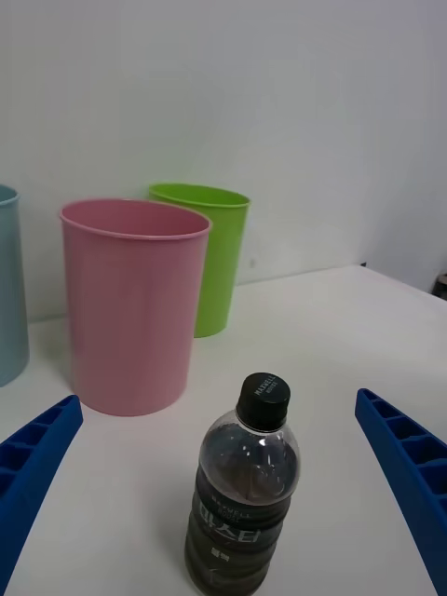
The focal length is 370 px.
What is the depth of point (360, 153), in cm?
86.6
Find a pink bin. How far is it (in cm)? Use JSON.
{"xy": [133, 303], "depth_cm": 36.8}
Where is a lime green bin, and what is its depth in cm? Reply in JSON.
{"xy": [217, 256], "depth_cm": 55.5}
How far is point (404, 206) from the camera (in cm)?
106.9
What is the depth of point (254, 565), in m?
0.255
